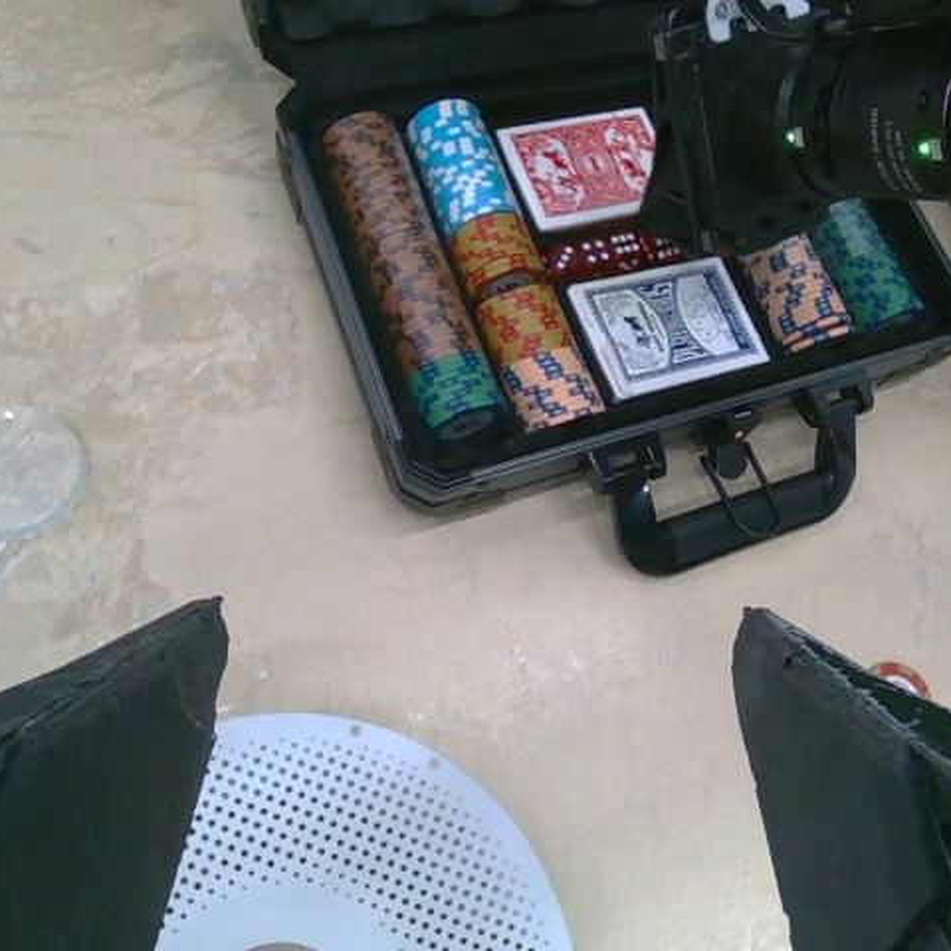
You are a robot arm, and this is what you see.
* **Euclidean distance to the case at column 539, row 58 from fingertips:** 38 cm.
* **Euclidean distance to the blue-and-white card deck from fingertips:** 31 cm.
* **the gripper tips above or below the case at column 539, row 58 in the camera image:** Below.
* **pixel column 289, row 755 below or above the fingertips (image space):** Below.
